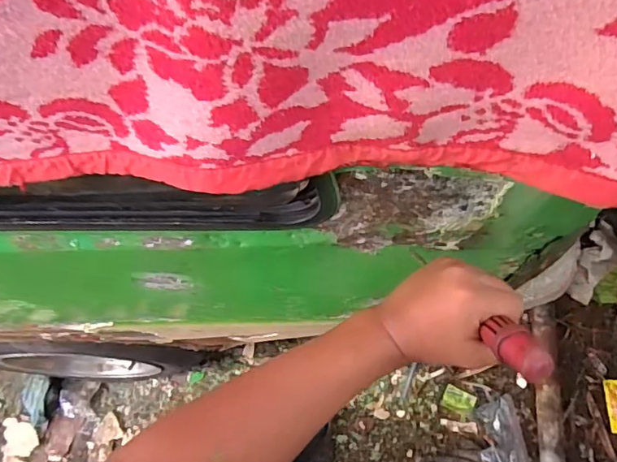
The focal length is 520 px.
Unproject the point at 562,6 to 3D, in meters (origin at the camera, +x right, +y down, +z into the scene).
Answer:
(0.127, -0.112, 0.256)

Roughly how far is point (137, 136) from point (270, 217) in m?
0.15

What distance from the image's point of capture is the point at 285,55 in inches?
11.30

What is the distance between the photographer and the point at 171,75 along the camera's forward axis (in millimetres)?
313

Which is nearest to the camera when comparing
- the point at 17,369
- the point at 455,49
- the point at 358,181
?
the point at 455,49

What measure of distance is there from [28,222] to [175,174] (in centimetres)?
21.4

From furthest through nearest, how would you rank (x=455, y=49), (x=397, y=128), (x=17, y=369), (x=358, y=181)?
1. (x=17, y=369)
2. (x=358, y=181)
3. (x=397, y=128)
4. (x=455, y=49)

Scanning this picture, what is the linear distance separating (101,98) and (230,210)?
164 mm

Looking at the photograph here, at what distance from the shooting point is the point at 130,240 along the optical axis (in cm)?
51.9

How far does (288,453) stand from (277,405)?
0.03 meters

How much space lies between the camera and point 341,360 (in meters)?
0.39

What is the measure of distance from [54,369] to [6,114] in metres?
1.02

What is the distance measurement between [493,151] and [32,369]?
1195 mm

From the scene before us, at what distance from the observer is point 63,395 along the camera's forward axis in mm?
1337

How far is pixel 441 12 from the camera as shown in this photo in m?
0.27

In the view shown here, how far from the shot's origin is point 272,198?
480 millimetres

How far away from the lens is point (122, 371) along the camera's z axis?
51.72 inches

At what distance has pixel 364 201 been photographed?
44.2 cm

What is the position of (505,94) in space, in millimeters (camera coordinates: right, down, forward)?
(120, -83, 311)

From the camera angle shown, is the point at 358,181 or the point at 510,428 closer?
the point at 358,181

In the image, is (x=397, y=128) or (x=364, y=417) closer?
(x=397, y=128)

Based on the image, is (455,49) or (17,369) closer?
(455,49)

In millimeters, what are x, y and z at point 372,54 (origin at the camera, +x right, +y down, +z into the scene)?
(37, -100, 294)
